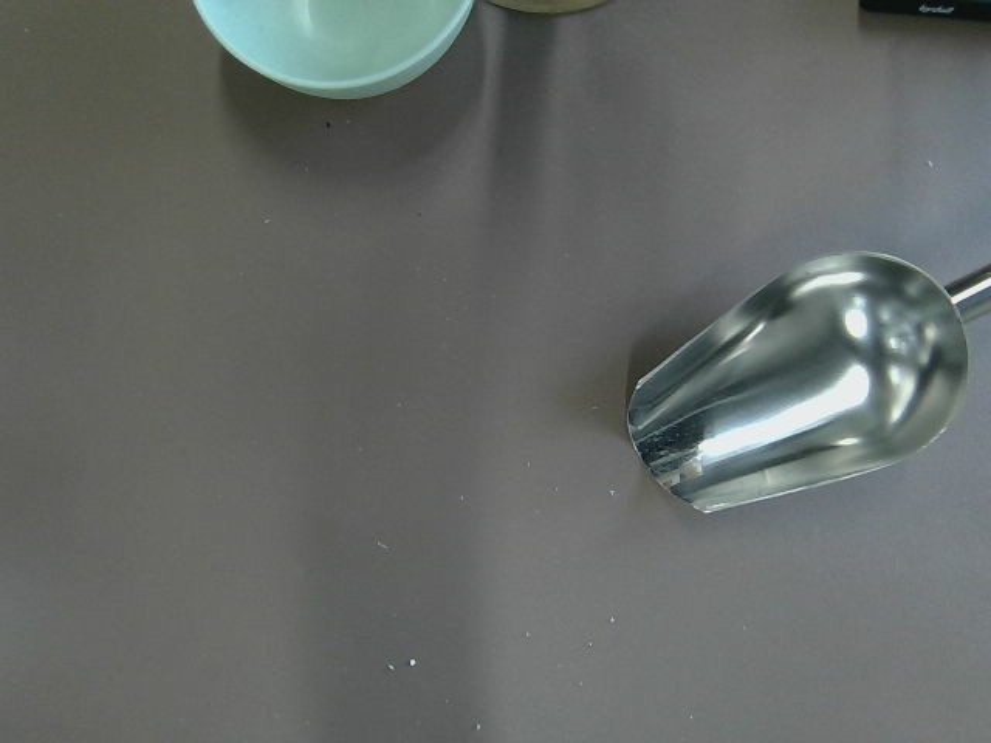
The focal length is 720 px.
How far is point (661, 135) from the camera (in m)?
0.358
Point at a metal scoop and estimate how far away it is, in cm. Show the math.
Position in the image: (830, 375)
Edge pixels: (789, 273), (843, 477)
Span in pixels = sqrt((843 - 789)^2 + (477 - 273)^2) = 211 px
Real span: about 9.7 cm
Depth = focal length * real span / span in pixels = 720 * 9.7 / 211 = 33.1 cm
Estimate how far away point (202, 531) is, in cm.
36.6
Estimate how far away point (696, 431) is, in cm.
34.0
